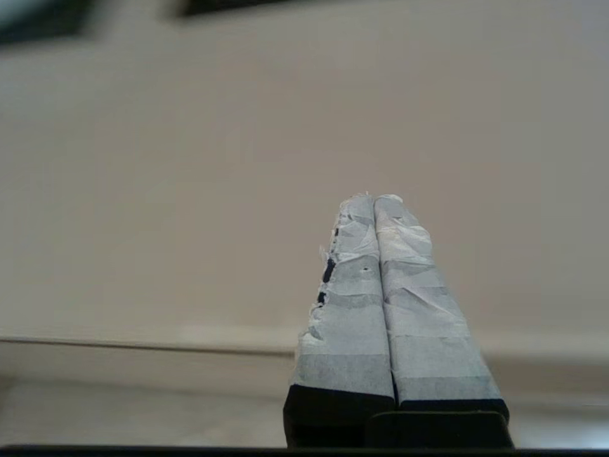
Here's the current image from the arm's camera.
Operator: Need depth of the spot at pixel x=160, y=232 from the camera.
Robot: About 29.2cm.
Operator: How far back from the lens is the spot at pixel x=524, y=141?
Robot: It's 24.6cm away.
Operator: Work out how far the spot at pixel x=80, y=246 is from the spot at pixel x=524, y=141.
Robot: They're about 30.9cm apart.
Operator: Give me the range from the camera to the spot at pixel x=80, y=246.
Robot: The spot at pixel x=80, y=246 sits about 30.6cm away.
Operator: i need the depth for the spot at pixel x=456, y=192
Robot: Maybe 24.3cm.
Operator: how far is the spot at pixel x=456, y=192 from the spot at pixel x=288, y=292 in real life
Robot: I get 11.7cm.
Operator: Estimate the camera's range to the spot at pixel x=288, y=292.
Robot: It's about 24.5cm away.
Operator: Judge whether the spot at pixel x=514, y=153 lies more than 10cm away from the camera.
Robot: yes
